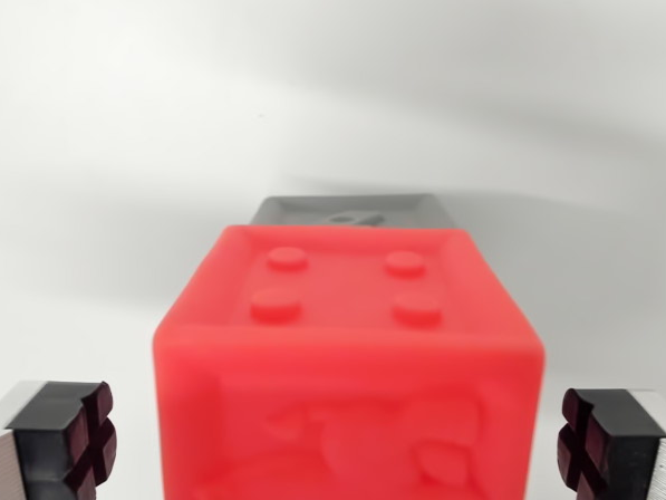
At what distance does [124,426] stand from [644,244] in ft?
0.617

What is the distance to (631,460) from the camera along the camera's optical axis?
9.0 cm

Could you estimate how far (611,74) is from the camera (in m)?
0.166

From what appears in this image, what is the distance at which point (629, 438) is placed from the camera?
0.292 ft

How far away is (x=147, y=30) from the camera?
16.8 cm

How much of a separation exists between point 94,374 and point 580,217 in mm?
172

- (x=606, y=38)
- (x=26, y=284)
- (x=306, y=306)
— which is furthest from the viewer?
(x=26, y=284)

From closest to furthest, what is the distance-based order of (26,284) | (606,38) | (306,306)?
(306,306) → (606,38) → (26,284)

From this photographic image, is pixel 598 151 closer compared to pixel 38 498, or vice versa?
pixel 38 498

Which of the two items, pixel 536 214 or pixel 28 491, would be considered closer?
pixel 28 491

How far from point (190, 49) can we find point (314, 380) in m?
0.124

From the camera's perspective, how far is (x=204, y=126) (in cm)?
17.5

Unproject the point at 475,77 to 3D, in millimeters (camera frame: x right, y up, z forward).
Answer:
(43, 51, 168)

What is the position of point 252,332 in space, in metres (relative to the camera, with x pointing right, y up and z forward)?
(-0.012, -0.012, 0.082)

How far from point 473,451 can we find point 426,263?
0.039 meters

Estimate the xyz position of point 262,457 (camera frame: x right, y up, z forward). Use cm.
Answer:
(-1.0, -3.1, 8.5)

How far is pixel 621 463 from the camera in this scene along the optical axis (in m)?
0.090

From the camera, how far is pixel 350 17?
16.5 cm

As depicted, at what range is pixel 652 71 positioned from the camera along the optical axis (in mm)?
165

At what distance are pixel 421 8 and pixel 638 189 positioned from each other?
0.286 ft

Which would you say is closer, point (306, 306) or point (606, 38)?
point (306, 306)

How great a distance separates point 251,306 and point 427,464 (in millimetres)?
36

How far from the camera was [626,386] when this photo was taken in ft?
0.636
